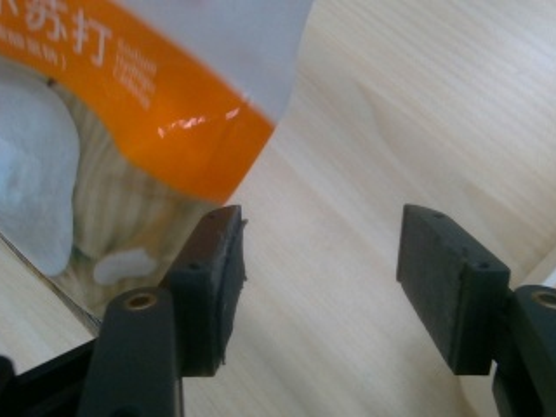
From the camera's viewpoint, the closer of the point at column 466, row 172 and the point at column 153, row 379 is the point at column 153, row 379.
Between the point at column 501, row 304 and the point at column 409, row 334, the object deeper in the scene is the point at column 409, row 334.
The depth of the point at column 555, row 238 is 19 centimetres.
